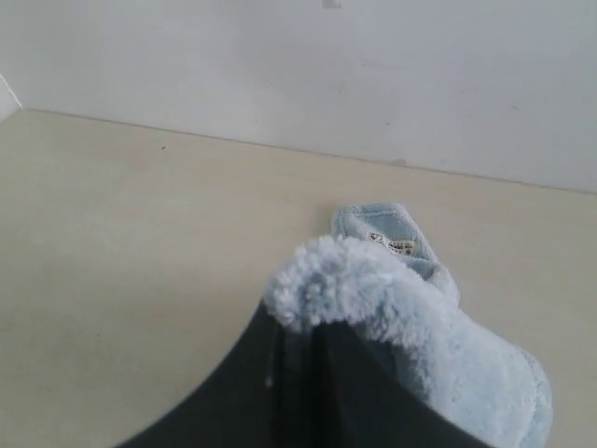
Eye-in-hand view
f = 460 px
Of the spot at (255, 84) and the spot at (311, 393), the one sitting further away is the spot at (255, 84).
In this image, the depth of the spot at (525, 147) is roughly 0.536m.
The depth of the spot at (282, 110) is 0.651m.
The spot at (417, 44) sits 0.498m from the camera.
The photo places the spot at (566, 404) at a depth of 0.380m.
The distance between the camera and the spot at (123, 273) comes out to 0.561m.
